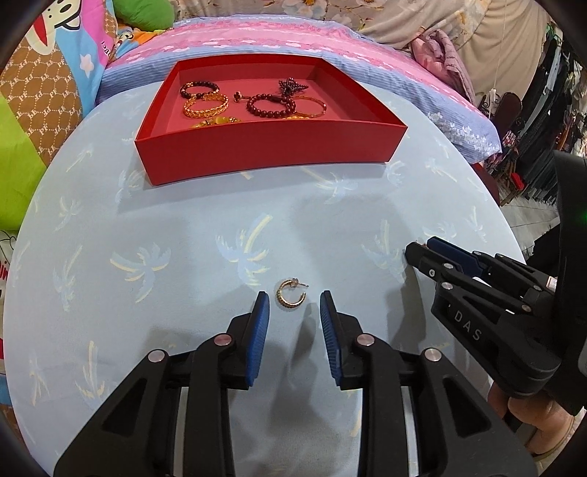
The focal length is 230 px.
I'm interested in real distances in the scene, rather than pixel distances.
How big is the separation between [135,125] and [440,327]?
1.290ft

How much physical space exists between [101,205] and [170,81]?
18.4 cm

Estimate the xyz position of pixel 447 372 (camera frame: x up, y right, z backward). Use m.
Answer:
(-0.044, 0.051, -0.051)

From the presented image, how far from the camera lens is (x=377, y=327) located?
13.7 centimetres

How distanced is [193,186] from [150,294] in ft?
0.307

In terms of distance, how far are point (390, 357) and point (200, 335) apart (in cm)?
10.5

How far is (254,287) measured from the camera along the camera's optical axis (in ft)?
0.458

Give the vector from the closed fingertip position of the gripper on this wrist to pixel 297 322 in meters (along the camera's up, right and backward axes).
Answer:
(-0.017, 0.003, -0.002)

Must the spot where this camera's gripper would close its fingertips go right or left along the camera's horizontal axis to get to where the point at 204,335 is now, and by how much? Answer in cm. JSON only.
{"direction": "left", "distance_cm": 5.3}

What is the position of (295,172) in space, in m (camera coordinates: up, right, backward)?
(0.058, 0.001, -0.195)

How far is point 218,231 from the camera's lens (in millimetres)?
155

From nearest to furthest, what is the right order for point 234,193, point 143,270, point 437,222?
1. point 143,270
2. point 234,193
3. point 437,222

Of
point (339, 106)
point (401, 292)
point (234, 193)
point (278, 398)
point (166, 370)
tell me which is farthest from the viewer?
point (339, 106)

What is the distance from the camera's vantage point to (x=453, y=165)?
271mm

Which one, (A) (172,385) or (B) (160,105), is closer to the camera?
(A) (172,385)

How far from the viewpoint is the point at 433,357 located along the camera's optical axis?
0.060 metres

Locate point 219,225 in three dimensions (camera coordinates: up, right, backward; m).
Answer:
(0.009, -0.054, -0.158)

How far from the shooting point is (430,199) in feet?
0.699

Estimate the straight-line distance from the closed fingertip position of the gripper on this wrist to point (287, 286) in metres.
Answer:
0.014

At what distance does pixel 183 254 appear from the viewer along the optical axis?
14.2cm

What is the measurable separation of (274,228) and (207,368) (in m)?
0.114

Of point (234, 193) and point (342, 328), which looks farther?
point (234, 193)

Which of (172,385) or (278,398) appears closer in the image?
(172,385)

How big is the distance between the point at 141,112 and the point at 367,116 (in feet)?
1.005

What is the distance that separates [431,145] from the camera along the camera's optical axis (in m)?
0.285

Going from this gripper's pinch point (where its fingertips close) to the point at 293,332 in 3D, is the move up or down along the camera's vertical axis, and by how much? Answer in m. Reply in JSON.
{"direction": "down", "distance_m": 0.022}

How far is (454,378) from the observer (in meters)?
0.049
